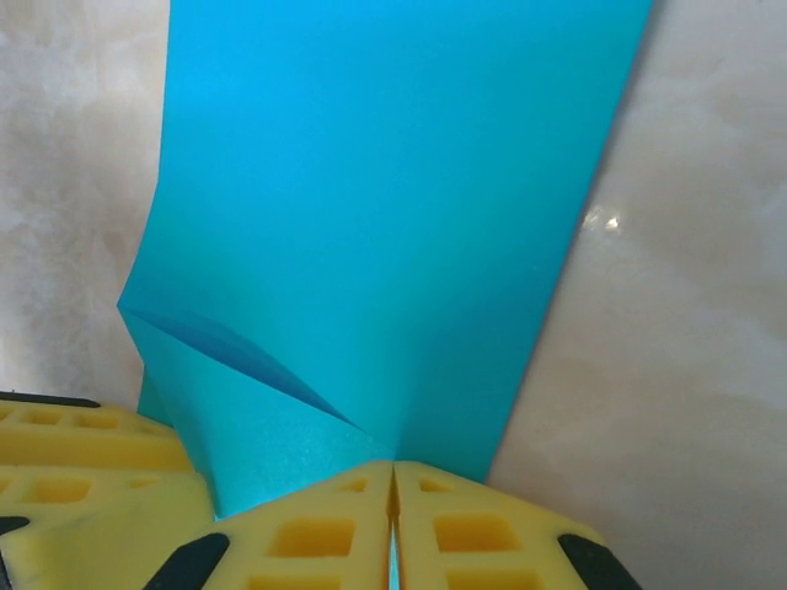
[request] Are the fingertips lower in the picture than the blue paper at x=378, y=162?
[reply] yes
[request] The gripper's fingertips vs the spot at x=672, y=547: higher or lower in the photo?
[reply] higher
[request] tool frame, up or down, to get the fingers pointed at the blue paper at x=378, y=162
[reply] up
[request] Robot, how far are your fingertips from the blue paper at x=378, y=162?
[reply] 2.4 inches
